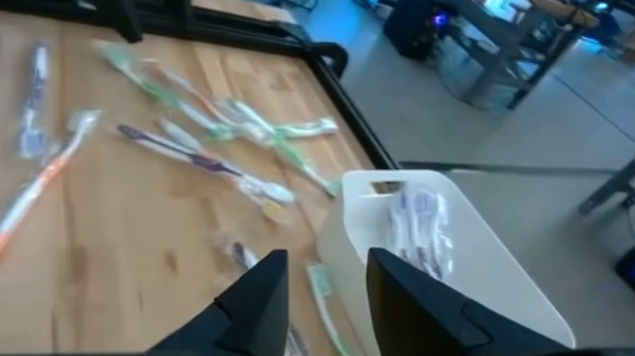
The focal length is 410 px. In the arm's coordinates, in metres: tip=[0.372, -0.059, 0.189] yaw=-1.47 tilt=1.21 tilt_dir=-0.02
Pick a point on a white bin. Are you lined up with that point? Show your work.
White bin: at (490, 278)
Going straight down, the gripper lands: below the image
Error right in the image ≈ 0.222 m
Error up in the image ≈ 0.158 m
Image right, in the arm's axes = (cos(yaw), sin(yaw)) = (cos(-1.47), sin(-1.47)) = (0.101, -0.995)
Image up, in the arm's axes = (-sin(yaw), cos(yaw)) = (0.995, 0.101)
Move = error right × image right + error up × image up = 0.222 × (0.101, -0.995) + 0.158 × (0.995, 0.101) = (0.180, -0.205) m
Goal = tip + move = (0.372, -0.059) + (0.180, -0.205) = (0.552, -0.264) m
Length of the move = √(0.180² + (-0.205)²) = 0.273 m
Lined up (within 0.02 m)? 0.273 ≥ 0.02, so no
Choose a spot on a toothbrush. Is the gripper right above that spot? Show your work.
Toothbrush: at (85, 116)
Going straight down, the gripper lands: below the image
Error right in the image ≈ -0.168 m
Error up in the image ≈ 0.278 m
Image right, in the arm's axes = (cos(yaw), sin(yaw)) = (cos(-1.47), sin(-1.47)) = (0.101, -0.995)
Image up, in the arm's axes = (-sin(yaw), cos(yaw)) = (0.995, 0.101)
Move = error right × image right + error up × image up = -0.168 × (0.101, -0.995) + 0.278 × (0.995, 0.101) = (0.260, 0.195) m
Goal = tip + move = (0.372, -0.059) + (0.260, 0.195) = (0.632, 0.136) m
Length of the move = √(0.260² + 0.195²) = 0.325 m
Lined up (within 0.02 m)? 0.325 ≥ 0.02, so no
